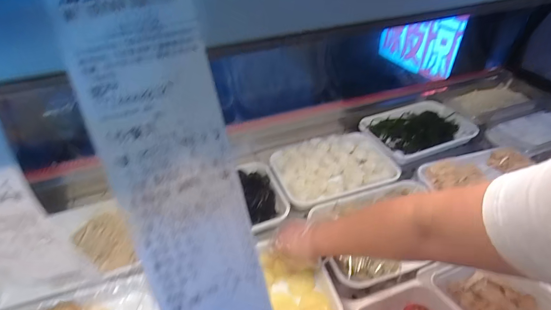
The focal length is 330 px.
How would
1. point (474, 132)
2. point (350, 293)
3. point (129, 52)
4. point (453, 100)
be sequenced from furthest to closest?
point (453, 100) → point (474, 132) → point (350, 293) → point (129, 52)

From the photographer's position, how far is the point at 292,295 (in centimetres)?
60.5

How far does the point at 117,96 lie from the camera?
13.8 cm

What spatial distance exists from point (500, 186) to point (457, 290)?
0.328 m

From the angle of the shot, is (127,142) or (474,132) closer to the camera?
(127,142)

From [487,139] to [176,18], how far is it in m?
0.986

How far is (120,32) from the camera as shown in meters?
0.135

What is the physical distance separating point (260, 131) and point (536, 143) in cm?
72.4

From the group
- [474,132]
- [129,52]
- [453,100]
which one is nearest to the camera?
[129,52]

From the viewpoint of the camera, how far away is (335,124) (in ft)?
3.189

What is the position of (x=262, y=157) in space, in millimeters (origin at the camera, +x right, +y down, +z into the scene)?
(-35, 6, 921)

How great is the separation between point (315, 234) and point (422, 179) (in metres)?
0.376

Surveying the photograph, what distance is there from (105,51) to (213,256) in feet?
0.351

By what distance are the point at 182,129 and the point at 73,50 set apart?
5.2 centimetres

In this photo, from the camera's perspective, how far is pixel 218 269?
0.563ft

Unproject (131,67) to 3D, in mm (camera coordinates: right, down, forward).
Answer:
(-60, -37, 138)

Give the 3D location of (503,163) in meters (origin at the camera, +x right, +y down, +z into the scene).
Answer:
(0.557, 0.020, 0.806)

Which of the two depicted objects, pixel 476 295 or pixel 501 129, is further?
pixel 501 129

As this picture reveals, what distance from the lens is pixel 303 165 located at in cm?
80.9

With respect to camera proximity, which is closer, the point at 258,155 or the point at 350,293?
the point at 350,293

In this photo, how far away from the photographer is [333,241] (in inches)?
20.39

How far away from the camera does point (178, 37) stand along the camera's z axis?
0.142m

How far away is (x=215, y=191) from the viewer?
161 millimetres
